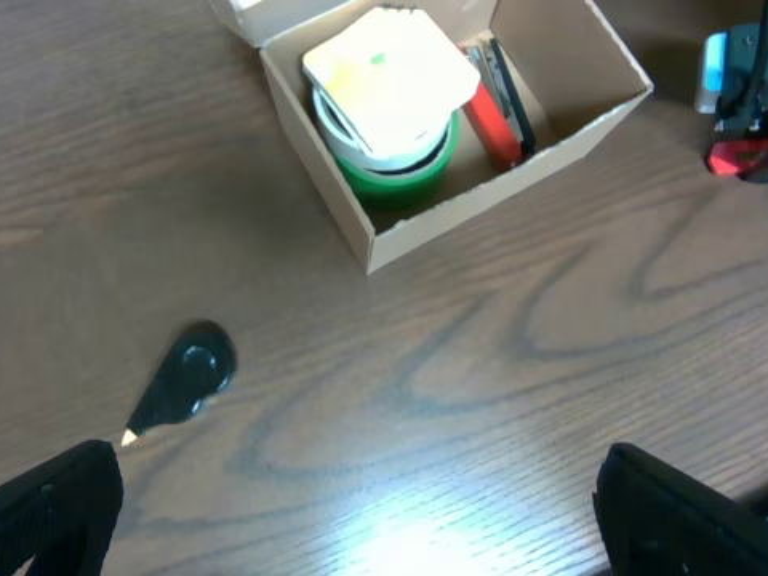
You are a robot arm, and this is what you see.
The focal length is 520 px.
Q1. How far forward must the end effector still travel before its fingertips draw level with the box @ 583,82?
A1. 30.2 cm

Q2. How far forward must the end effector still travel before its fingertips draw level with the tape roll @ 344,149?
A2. 24.8 cm

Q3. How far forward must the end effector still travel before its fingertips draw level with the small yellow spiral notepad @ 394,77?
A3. 25.8 cm

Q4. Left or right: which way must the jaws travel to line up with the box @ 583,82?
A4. right

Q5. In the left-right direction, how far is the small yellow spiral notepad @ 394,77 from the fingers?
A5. 2.4 cm to the right

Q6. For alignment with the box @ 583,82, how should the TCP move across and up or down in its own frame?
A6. 15.4 cm to the right, 4.4 cm up

